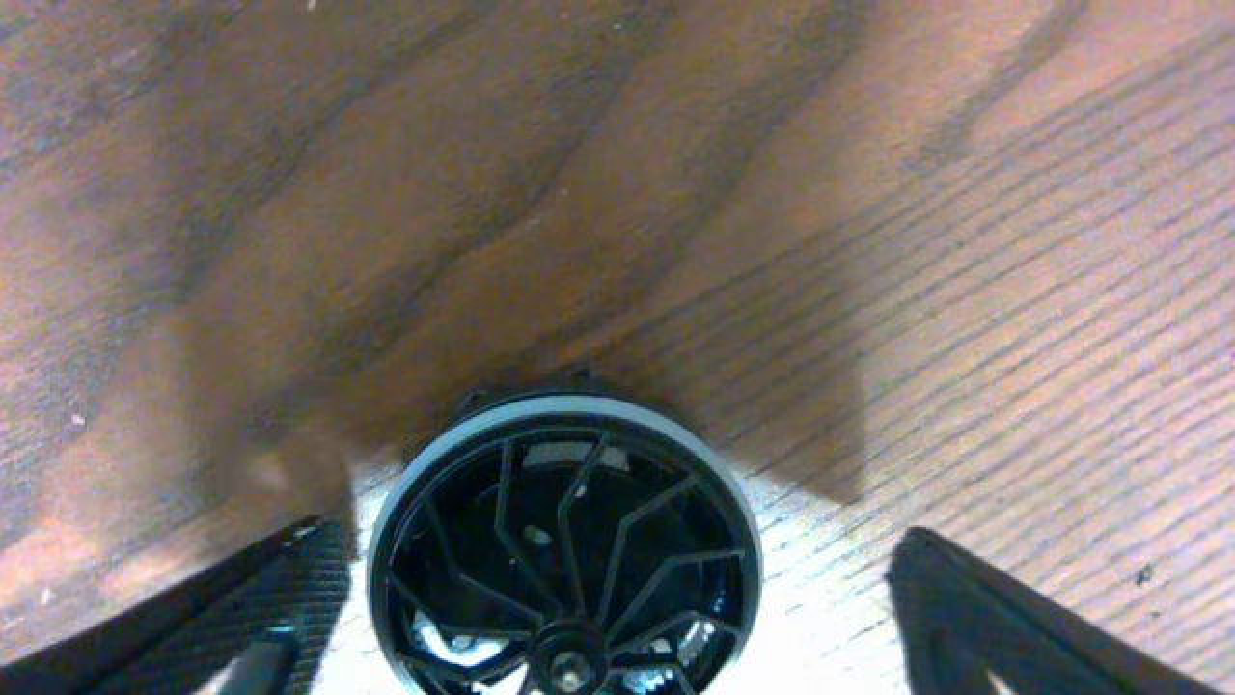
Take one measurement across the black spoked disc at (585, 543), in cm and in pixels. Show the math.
Real span ≈ 4.9 cm
Opposite edges: (371, 543), (759, 543)
Span in the image = 759 − 371 = 388 px
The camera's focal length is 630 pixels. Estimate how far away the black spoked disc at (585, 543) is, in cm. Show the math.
Depth = focal length × real span / span in the image = 630 × 4.9 / 388 = 8.0 cm
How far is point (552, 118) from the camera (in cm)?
8.9
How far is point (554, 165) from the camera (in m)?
0.090
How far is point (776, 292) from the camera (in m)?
0.097
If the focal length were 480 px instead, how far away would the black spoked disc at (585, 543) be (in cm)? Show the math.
Depth = focal length × real span / span in the image = 480 × 4.9 / 388 = 6.1 cm
